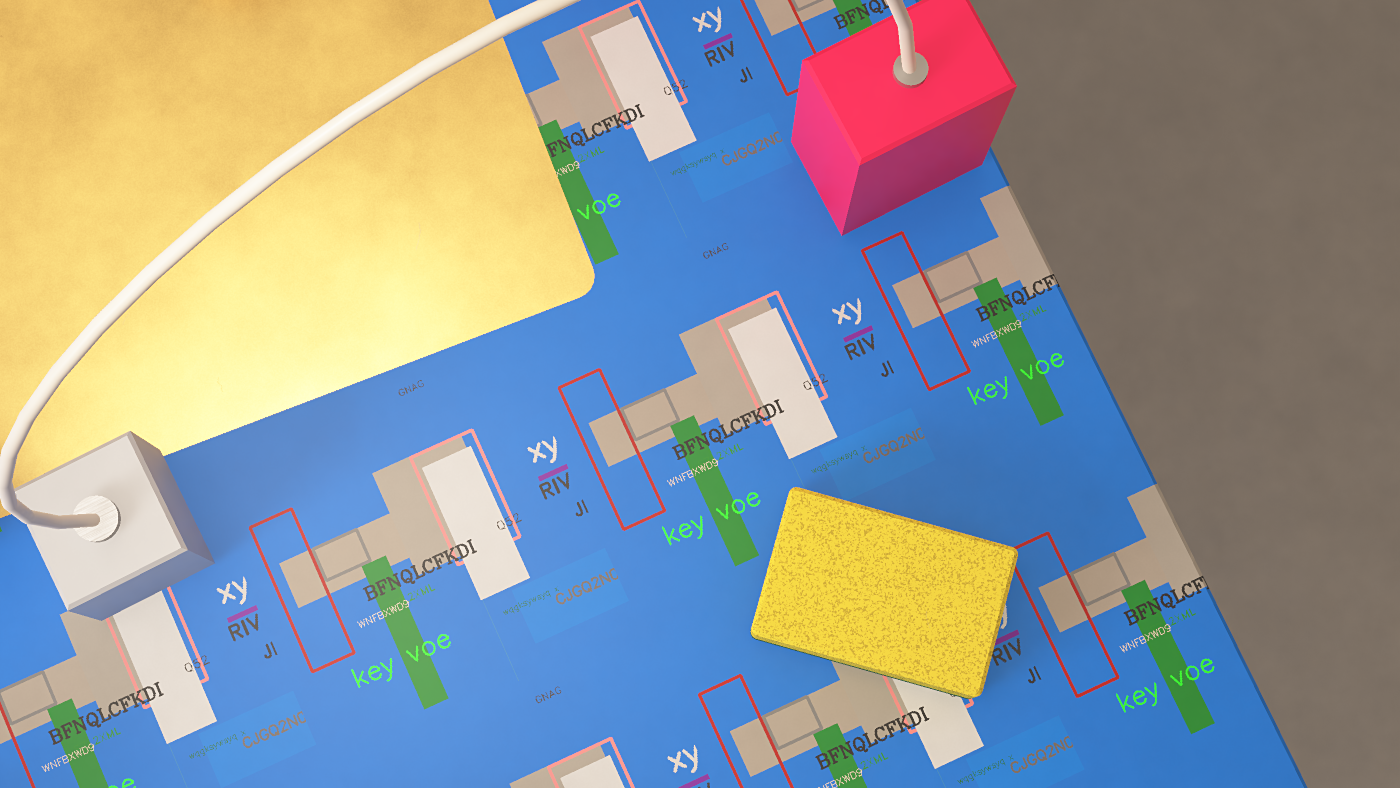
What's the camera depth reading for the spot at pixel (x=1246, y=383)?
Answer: 211.1 centimeters
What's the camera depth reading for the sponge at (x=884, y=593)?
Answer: 115.0 centimeters
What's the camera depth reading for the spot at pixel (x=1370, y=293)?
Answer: 212.3 centimeters
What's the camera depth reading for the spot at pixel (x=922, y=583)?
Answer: 115.1 centimeters
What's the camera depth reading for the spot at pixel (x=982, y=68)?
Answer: 107.9 centimeters
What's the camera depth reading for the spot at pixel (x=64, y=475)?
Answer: 112.4 centimeters
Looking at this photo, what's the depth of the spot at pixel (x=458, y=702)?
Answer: 117.5 centimeters
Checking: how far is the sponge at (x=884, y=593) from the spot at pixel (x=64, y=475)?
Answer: 38.2 centimeters
